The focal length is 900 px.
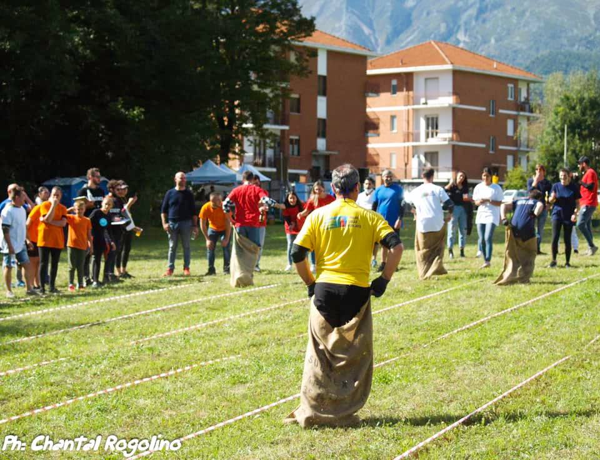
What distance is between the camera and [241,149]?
5259 cm

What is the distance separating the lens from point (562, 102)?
79.7m

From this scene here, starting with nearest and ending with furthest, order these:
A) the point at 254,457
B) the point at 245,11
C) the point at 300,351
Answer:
the point at 254,457, the point at 300,351, the point at 245,11

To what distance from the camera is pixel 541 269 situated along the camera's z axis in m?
17.0

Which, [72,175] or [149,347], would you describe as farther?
[72,175]

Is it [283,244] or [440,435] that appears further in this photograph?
[283,244]

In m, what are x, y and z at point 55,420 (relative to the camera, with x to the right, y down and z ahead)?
(-2.01, 1.57, 7.43)

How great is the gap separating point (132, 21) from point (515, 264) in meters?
23.5

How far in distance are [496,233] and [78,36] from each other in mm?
16146

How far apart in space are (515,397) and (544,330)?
311 cm

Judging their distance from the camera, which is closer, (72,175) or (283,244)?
(283,244)

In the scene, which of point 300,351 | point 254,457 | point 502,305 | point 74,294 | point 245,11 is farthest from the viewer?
point 245,11

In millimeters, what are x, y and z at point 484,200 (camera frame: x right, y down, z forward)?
(3661, -578, 17938)

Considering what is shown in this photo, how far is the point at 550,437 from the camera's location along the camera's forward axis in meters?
6.68

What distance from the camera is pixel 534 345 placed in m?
9.95

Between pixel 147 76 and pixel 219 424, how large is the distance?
93.3ft

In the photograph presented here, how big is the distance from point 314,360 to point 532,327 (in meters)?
4.69

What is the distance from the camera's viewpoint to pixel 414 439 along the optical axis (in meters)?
6.73

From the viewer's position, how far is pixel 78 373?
914cm

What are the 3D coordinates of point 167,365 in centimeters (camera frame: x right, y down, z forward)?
(-139, 142, 947)

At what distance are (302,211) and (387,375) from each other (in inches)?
372

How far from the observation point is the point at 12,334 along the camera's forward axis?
11.5 meters

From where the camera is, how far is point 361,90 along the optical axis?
75.4 meters
